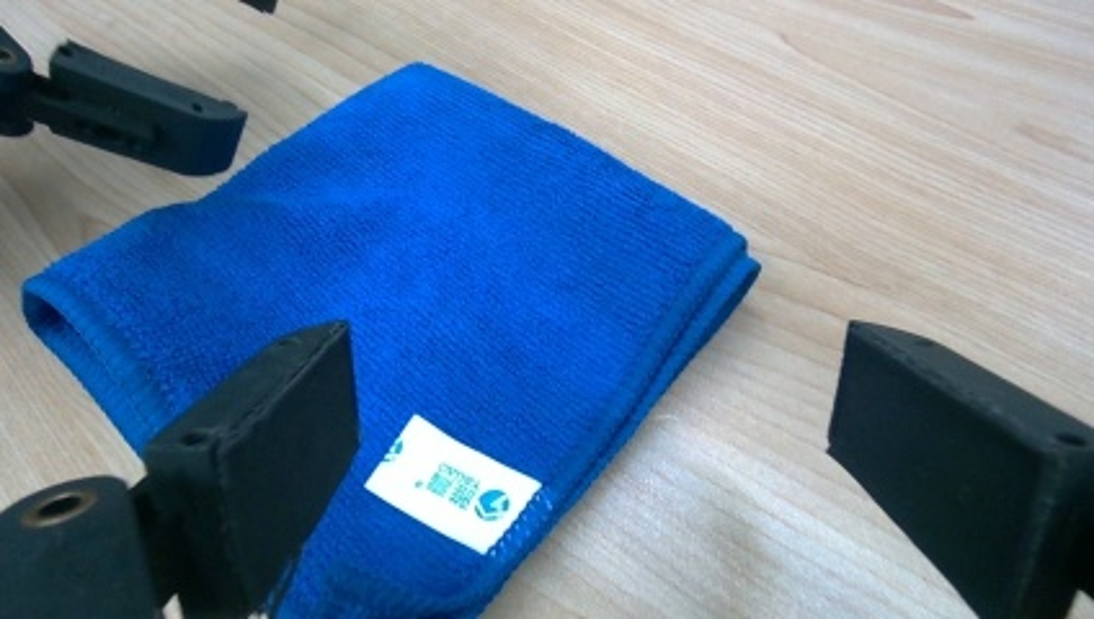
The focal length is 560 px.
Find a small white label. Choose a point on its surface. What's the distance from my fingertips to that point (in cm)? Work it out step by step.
Where the fingertips would meet: at (590, 341), depth: about 11.2 cm
Small white label: at (445, 483), depth: about 13.3 cm
Ahead = object depth - fingertip depth = 13.3 - 11.2 = 2.1 cm
Right of the fingertips: about -3.3 cm
Down from the fingertips: about 3.5 cm
Total distance = sqrt(ahead^2 + right^2 + down^2) = sqrt(2.1^2 + (-3.3)^2 + 3.5^2) = 5.2 cm
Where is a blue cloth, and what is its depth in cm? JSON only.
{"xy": [532, 282], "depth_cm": 15.6}
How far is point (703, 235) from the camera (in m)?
0.147
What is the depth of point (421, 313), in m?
0.157
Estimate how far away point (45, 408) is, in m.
0.167
